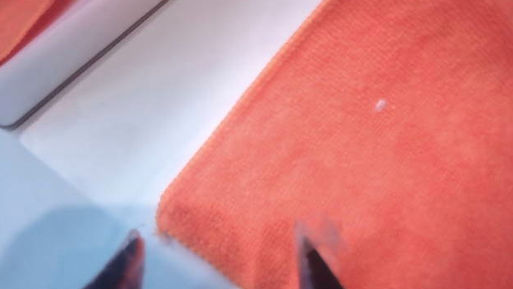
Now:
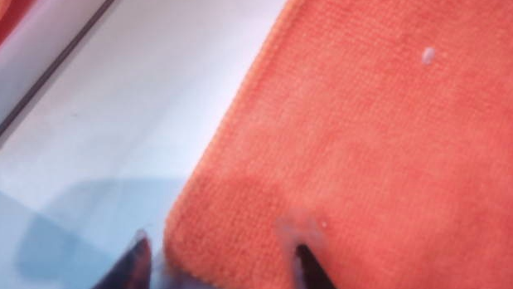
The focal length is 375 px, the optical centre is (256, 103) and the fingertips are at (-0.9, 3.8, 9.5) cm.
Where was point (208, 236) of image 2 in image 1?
[192, 213]
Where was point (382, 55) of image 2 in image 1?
[346, 99]
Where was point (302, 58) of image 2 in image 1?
[287, 90]
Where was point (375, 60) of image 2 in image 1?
[340, 101]
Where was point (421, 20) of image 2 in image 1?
[379, 78]
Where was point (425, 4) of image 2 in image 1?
[383, 67]
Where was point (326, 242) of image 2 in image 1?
[282, 232]
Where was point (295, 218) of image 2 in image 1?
[260, 210]
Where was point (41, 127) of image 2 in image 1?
[70, 110]
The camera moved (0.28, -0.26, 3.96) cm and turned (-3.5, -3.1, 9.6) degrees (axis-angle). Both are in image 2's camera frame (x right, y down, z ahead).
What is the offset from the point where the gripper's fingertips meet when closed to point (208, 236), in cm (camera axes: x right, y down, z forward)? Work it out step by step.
In image 1: (192, 213)
Lens distortion: small
Corrected for the turn = (192, 213) rotated by (3.5, 3.1, -9.6) degrees = (230, 195)
Shift in y = 195 - 236 = -41 px
Pixels from centre = 195 - 103 = 92 px
Depth = (focal length * move down - pixels from centre * move ahead) / shift = (375 * (-0.26) - 92 * 3.96) / (-41) = (-97.5 - 364.32) / (-41) = -461.82 / (-41) = 11.3 cm
Right of the camera = (x - centre x) * depth / focal length = (208 - 256) * 11.3 / 375 = -1.4 cm
Down from the camera = (y - centre y) * depth / focal length = (236 - 103) * 11.3 / 375 = 4.0 cm
Offset = (right, down, depth) - fingertips = (-1.4, 4.0, 11.3) - (-0.9, 3.8, 9.5) = (-0.5, 0.2, 1.8) cm
Would the fingertips close on that exact spot? maybe
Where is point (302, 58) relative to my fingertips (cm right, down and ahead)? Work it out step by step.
In image 1: (287, 90)
Lens distortion: small
Corrected for the turn = (287, 90) rotated by (3.5, 3.1, -9.6) degrees = (303, 60)
Shift in y = 60 - 58 = 2 px, too small to triangulate
Depth ~ 12.3 cm
Right of the camera = (x - centre x) * depth / focal length = (302 - 256) * 12.3 / 375 = 1.5 cm
Down from the camera = (y - centre y) * depth / focal length = (58 - 103) * 12.3 / 375 = -1.5 cm
Offset = (right, down, depth) - fingertips = (1.5, -1.5, 12.3) - (-0.9, 3.8, 9.5) = (2.4, -5.3, 2.8) cm
Would the fingertips close on that exact spot? no
